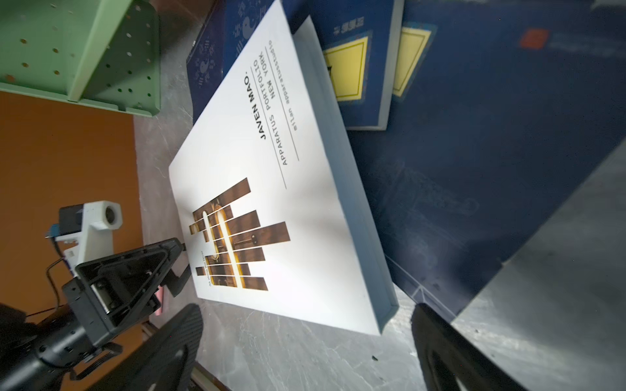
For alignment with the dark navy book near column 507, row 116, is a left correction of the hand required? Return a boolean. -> False
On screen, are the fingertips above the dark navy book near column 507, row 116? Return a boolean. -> False
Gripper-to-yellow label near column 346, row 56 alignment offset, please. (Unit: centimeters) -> right: 2.5; up: 9.5
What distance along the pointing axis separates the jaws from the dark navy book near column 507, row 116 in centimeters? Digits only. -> 2.9
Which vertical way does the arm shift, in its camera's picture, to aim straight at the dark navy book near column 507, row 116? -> up
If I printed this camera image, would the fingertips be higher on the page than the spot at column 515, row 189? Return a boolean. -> False
